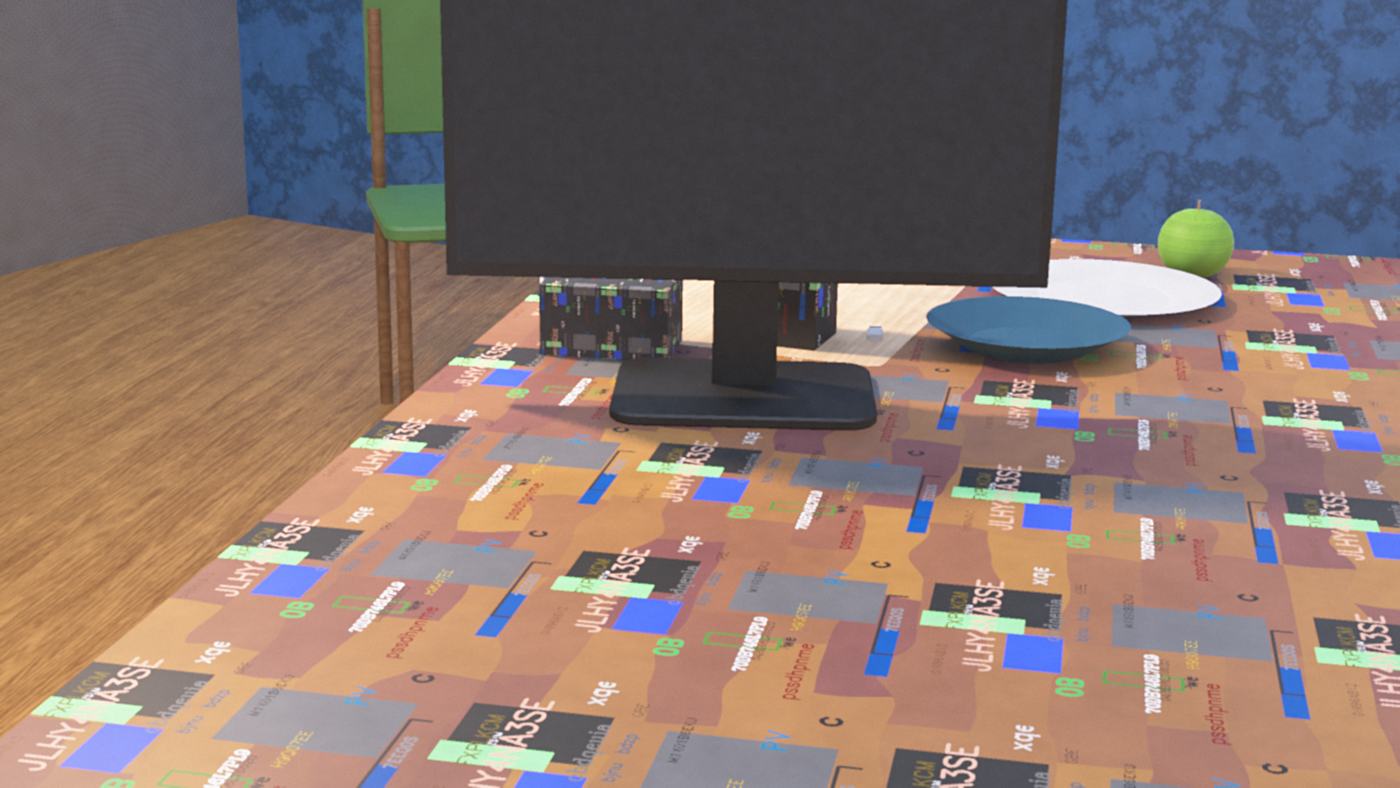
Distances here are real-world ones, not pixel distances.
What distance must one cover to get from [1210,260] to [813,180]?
64.7 centimetres

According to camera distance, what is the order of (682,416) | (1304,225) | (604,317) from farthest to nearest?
(1304,225) → (604,317) → (682,416)

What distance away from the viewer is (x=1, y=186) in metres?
5.09

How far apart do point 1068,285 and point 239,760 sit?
1.23 m

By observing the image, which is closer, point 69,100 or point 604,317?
point 604,317

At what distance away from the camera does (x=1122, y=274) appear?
207.5 centimetres

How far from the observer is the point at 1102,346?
183.4 cm

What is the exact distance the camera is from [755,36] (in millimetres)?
1568

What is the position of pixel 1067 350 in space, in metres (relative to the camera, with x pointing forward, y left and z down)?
(1.744, -0.328, -0.039)

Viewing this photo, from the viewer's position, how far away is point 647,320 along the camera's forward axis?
1751 millimetres

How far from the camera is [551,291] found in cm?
175.8

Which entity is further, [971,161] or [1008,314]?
[1008,314]

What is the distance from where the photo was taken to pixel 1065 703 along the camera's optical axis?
3.638 ft

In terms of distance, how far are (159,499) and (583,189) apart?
215.5cm

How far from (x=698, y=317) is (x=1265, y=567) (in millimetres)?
738

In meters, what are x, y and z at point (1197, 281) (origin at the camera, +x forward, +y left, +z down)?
(2.030, -0.517, -0.117)

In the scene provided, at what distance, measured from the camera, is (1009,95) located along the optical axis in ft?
5.17
